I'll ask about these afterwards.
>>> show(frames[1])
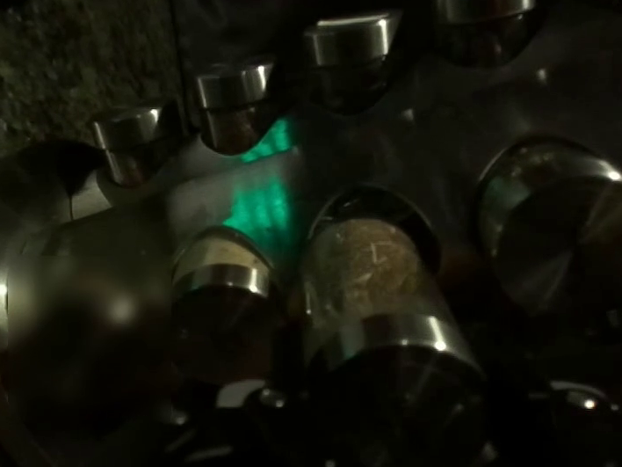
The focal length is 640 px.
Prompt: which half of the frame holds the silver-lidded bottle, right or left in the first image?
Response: left

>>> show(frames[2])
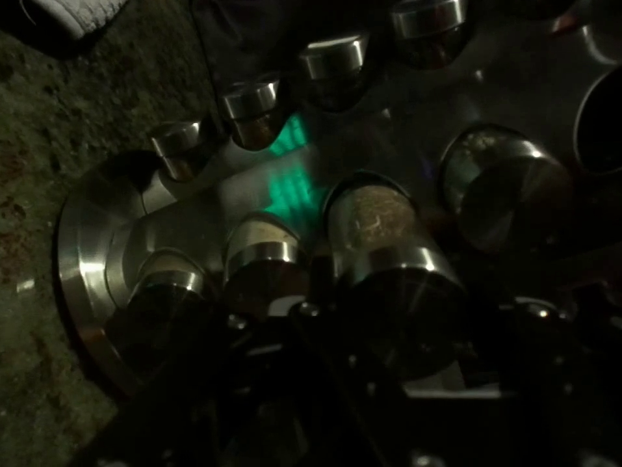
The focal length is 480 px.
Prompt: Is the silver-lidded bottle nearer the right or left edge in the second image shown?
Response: right

